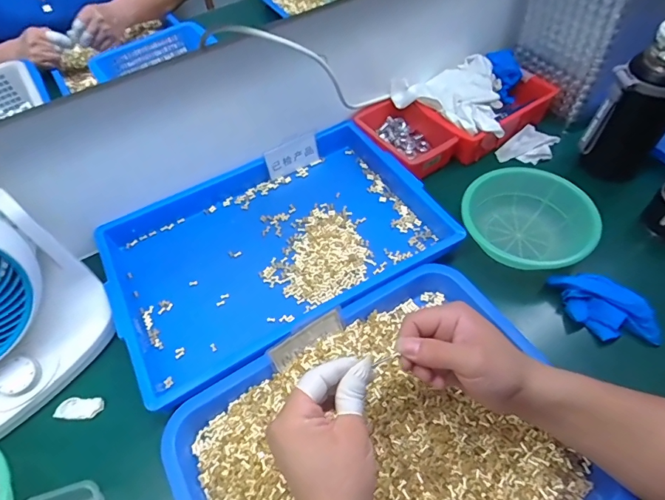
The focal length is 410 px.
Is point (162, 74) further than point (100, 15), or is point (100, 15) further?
point (100, 15)

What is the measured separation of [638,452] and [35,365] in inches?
23.62

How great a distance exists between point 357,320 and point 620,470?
0.901 ft

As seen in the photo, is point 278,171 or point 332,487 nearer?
point 332,487

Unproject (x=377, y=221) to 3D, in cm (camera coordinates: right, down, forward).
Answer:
(6.6, -4.1, 59.9)

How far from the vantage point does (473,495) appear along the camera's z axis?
371 millimetres

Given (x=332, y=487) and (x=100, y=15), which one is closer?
(x=332, y=487)

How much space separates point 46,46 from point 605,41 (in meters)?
0.971

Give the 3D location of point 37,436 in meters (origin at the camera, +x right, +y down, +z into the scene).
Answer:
(-0.319, 0.201, 0.445)

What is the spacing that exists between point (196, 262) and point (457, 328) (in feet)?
1.233

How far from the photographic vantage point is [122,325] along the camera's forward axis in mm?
483

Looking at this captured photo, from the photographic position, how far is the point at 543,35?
649mm

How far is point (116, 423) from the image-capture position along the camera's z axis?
0.470 meters

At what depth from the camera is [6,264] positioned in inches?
15.56

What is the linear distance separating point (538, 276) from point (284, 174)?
0.397 meters

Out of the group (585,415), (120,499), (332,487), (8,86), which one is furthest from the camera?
(8,86)

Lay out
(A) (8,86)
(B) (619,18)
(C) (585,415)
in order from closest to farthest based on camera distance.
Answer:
(C) (585,415) → (B) (619,18) → (A) (8,86)

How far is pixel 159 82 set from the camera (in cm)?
59.3

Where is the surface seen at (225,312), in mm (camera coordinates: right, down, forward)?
(-137, 80, 528)

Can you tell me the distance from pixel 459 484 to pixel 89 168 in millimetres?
615

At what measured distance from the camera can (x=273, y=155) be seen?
63.2cm

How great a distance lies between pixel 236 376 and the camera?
0.448 metres

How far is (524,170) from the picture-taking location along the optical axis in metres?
0.562
